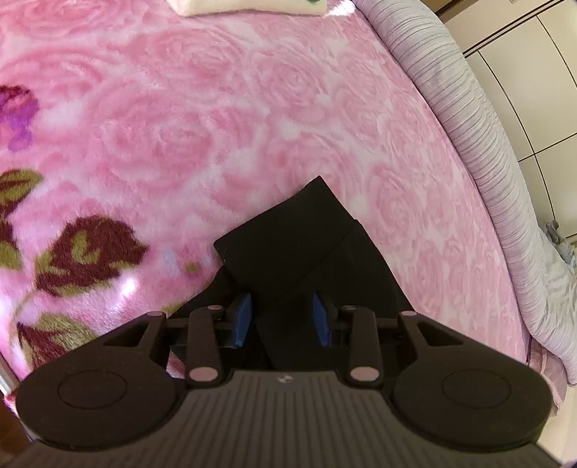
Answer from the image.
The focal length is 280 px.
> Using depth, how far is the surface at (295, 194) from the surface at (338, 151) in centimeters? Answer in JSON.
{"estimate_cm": 10.0}
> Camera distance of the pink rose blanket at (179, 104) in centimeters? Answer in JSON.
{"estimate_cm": 17.2}
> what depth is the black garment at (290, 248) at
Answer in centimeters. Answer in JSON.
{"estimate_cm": 18.3}
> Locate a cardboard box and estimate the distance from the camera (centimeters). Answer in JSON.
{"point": null, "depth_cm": null}
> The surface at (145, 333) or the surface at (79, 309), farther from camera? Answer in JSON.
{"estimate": "surface at (79, 309)"}
